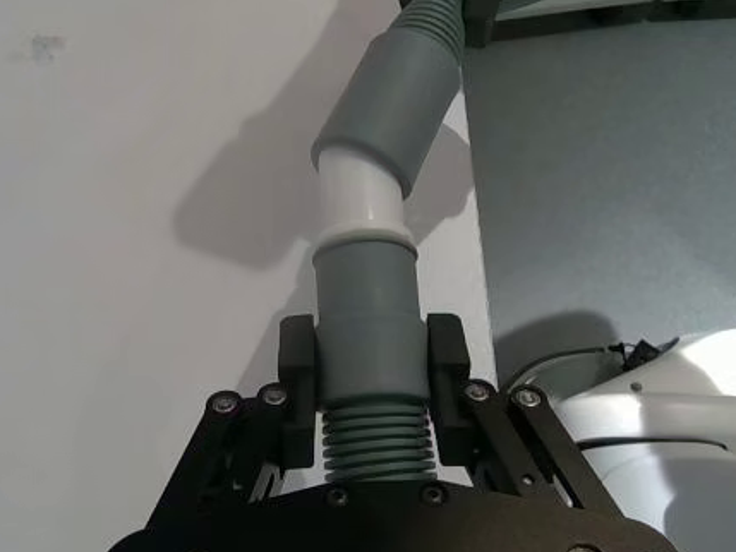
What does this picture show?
A black two-fingered gripper is holding a grey hose fitting that is joined by a white connector to another grey hose fitting, above a pale surface.

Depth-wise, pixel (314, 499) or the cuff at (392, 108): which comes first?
That's pixel (314, 499).

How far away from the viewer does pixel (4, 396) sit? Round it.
It's about 25 centimetres away.

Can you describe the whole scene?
Seen from above the gripper, two black fingers grip a grey fitting on a ribbed hose, with a short white piece linking it to a second grey fitting and ribbed hose that angles up to the right. A pale, flat surface with dark shadows lies on the left, and a plain grey area is on the right. At the lower right are some rounded white parts with a dark cable, and part of a dark object is visible at the top edge.

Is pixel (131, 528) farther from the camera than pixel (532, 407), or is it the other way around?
Pixel (131, 528) lies farther out.

